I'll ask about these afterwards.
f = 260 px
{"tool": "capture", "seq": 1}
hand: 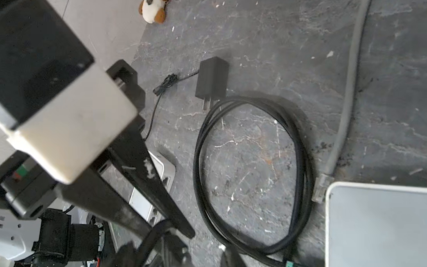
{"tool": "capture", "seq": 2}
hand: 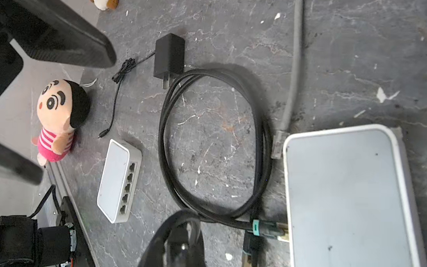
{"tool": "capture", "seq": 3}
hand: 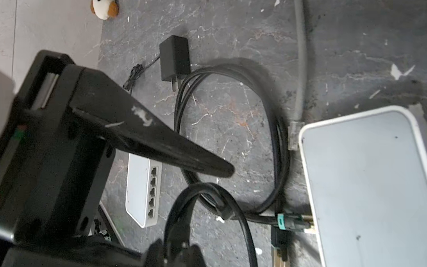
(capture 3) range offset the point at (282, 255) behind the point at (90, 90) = 12.5 centimeters.
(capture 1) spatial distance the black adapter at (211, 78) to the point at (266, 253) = 19.4 centimeters.
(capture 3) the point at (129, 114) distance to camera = 11.2 centimeters.
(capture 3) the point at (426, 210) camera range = 15.9 centimeters.
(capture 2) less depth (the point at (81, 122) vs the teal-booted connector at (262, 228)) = The teal-booted connector at (262, 228).
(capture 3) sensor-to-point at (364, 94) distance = 19.8 centimeters.
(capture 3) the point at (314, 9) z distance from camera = 21.9 centimeters.
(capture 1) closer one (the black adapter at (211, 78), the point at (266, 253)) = The point at (266, 253).
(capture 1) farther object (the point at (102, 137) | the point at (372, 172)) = The point at (372, 172).
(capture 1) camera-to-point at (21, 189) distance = 12.4 centimeters.
